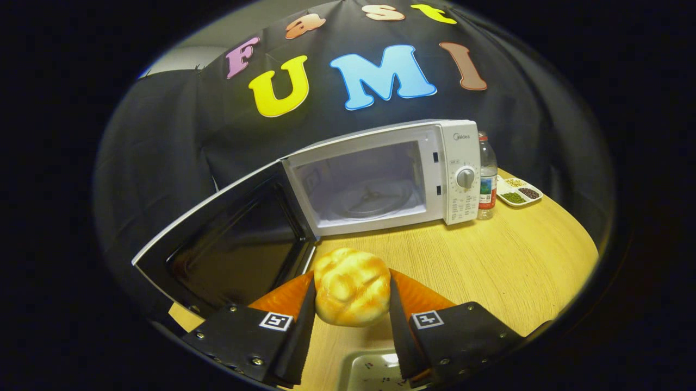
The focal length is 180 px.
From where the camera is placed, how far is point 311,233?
383 millimetres

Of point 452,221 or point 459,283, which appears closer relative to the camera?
point 459,283

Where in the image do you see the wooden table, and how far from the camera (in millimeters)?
[489, 260], 231 millimeters

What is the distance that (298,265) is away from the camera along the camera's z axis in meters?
0.296

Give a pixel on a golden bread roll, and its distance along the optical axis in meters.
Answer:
(352, 286), 0.105 meters

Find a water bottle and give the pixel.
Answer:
(487, 180)

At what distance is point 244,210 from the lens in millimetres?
214

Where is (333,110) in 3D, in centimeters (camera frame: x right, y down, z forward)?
(-7.6, -39.8, 58.6)

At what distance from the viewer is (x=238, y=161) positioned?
0.727m

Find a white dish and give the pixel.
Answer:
(375, 369)

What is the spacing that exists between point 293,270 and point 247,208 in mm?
144

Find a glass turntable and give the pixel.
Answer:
[372, 203]

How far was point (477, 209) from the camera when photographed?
32.1 centimetres

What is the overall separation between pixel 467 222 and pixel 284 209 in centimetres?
39.4

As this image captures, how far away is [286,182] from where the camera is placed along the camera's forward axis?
13.08 inches

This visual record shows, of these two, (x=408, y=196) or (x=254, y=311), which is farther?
(x=408, y=196)

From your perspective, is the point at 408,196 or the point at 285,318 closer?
the point at 285,318

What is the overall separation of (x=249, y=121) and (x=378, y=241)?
78.9cm

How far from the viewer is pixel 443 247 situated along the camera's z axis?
303 millimetres

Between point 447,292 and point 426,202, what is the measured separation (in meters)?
0.214

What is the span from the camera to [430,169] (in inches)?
12.47

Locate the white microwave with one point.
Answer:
(380, 176)

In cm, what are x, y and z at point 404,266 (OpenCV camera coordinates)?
(9.2, 13.2, 29.0)
